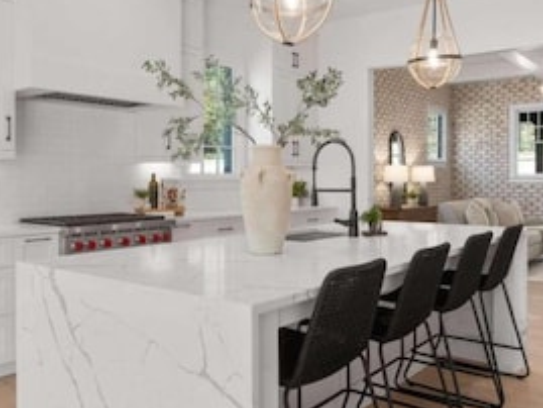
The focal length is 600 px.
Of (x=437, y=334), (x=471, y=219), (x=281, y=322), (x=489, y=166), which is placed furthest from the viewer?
(x=489, y=166)

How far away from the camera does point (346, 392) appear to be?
9.10 feet

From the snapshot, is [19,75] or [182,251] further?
[19,75]

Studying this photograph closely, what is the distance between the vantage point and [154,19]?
4.53 m

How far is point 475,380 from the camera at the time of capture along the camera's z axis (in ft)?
11.6

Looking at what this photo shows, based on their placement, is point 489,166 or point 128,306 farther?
point 489,166

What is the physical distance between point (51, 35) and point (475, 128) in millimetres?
8212

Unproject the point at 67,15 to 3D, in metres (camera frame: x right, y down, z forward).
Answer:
(-1.38, -1.28, 4.00)

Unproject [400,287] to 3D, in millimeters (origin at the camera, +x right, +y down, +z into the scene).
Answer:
(520, 332, 2426)

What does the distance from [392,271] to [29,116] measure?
121 inches

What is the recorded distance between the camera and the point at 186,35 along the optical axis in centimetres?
532

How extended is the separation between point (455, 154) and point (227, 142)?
5967 mm

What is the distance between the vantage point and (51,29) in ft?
12.8

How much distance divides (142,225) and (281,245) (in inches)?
81.6

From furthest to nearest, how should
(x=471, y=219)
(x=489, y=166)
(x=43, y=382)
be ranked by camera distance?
(x=489, y=166) → (x=471, y=219) → (x=43, y=382)

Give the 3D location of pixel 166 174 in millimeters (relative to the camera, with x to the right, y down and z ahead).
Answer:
(-926, -267, 5283)

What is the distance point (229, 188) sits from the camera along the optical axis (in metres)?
5.89

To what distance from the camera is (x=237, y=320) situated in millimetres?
1573

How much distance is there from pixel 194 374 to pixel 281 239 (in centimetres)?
89

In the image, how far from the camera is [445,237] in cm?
326

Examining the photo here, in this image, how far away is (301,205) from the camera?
249 inches

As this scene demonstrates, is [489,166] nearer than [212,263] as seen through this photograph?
No

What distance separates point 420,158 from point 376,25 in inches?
137
